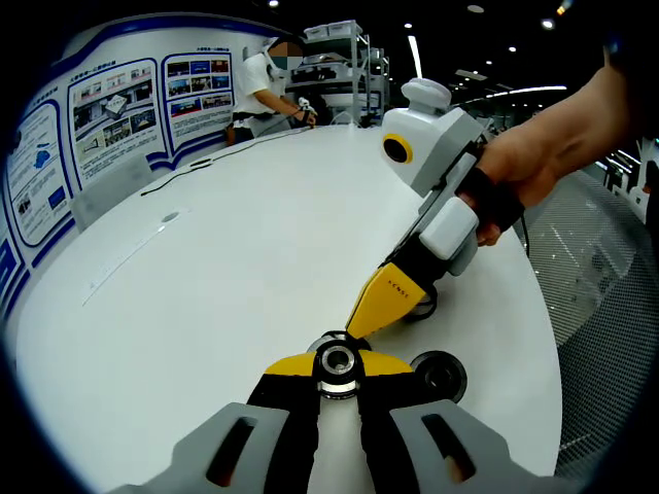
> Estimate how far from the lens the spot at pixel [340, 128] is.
1275 mm
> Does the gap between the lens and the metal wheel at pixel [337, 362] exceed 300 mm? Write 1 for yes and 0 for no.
0
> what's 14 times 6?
14 times 6 is 84.
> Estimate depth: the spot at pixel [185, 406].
100 mm
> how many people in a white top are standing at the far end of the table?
there's one person there.
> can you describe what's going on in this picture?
a gripper with yellow-tipped fingers is holding a round metal part over a white table, while a hand on the right holds another yellow-tipped gripper next to it. in the background someone in a white top stands at the far end of the table near some shelves. there are printed posters on the wall to the left.
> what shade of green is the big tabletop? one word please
white
